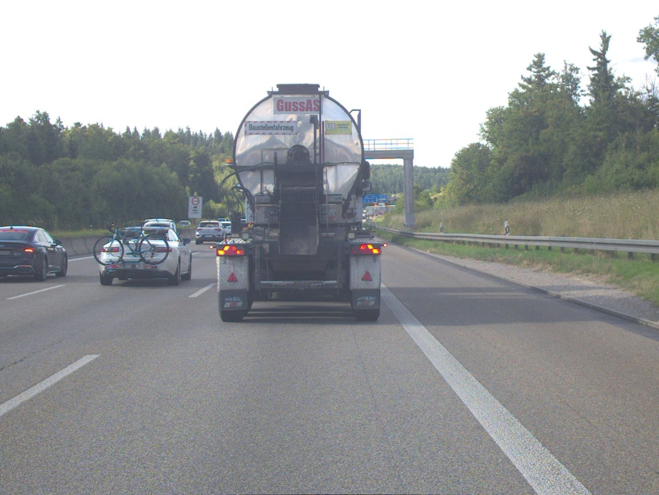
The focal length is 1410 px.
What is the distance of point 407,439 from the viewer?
9954 mm

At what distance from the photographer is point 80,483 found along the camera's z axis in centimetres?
828

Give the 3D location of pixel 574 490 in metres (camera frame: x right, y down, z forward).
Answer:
(1.41, 1.38, 8.08)

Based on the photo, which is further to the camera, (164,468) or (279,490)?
(164,468)

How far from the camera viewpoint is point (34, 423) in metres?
10.6

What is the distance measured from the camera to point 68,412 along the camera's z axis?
1121 cm

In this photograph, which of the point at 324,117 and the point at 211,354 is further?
the point at 324,117

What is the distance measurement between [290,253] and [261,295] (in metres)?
1.02

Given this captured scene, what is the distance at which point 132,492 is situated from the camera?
8.03 meters

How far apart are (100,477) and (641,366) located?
25.7ft

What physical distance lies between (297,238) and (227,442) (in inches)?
430

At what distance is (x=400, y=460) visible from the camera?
9.01 metres

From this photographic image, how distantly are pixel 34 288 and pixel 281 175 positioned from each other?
37.5 ft

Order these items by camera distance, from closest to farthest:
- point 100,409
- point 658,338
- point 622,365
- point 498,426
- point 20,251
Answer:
point 498,426 < point 100,409 < point 622,365 < point 658,338 < point 20,251

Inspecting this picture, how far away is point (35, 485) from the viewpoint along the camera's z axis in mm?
8146

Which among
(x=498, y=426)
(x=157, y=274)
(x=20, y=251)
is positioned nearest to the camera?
(x=498, y=426)

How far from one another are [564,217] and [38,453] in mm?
51556

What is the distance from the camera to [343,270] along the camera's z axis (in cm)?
2076

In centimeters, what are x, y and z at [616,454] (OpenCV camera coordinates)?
(189, 135, 928)

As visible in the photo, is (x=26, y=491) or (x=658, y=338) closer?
(x=26, y=491)

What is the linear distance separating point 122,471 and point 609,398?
16.8 feet

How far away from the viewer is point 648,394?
12485 millimetres

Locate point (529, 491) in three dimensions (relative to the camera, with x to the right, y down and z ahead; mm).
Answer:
(1145, 1379, 8068)
